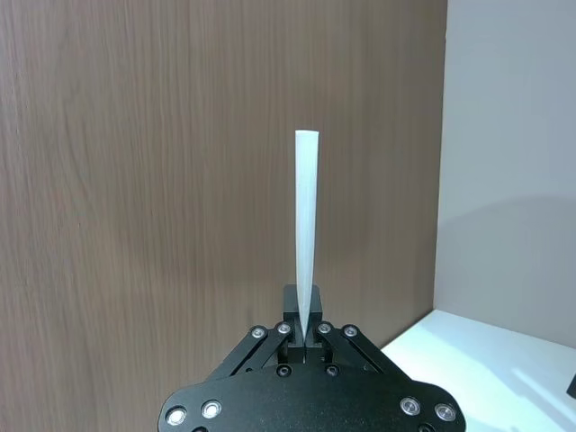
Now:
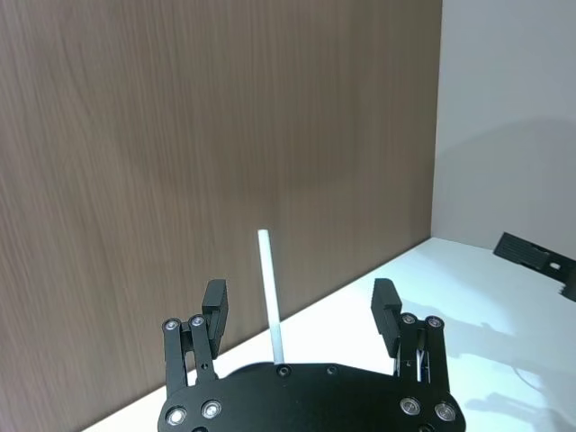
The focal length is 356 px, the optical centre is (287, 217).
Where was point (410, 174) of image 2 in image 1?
[414, 245]
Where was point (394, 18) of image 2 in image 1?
[401, 93]
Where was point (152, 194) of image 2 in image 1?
[151, 286]
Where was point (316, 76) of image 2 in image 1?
[328, 151]
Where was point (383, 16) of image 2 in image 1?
[391, 92]
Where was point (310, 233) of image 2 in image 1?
hidden
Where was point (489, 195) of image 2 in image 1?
[494, 269]
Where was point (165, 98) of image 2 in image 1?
[173, 178]
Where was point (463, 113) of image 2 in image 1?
[466, 186]
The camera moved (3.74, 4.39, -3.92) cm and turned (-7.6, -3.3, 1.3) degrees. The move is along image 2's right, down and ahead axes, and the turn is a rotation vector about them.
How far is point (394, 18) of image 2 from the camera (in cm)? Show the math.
In image 1: (401, 93)
Lens distortion: small
With the camera's turn undone = (401, 93) rotated by (7.6, 3.3, -1.3) degrees = (428, 31)
Disparity in x = 428 - 394 = 34 px
Pixels from centre = 428 - 287 = 141 px
Depth = (focal length * move right - pixels from centre * move ahead) / disparity = (356 * 3.74 - 141 * (-3.92)) / 34 = (1331.44 - (-552.72)) / 34 = 1884.16 / 34 = 55.4 cm
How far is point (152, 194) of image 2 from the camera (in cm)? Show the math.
In image 1: (151, 286)
Lens distortion: small
With the camera's turn undone = (151, 286) rotated by (7.6, 3.3, -1.3) degrees = (177, 240)
Disparity in y = 240 - 194 = 46 px
Pixels from centre = 240 - 217 = 23 px
Depth = (focal length * move down - pixels from centre * move ahead) / disparity = (356 * 4.39 - 23 * (-3.92)) / 46 = (1562.84 - (-90.16)) / 46 = 1653 / 46 = 35.9 cm
